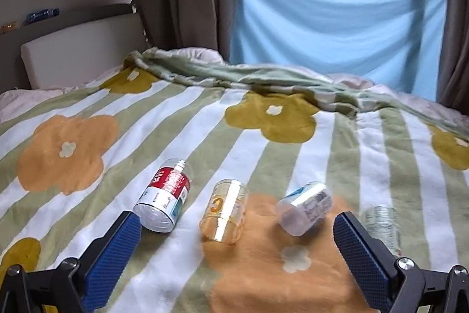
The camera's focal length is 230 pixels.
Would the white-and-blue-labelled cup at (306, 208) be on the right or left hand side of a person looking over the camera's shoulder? right
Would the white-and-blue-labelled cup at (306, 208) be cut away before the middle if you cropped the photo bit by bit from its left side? no
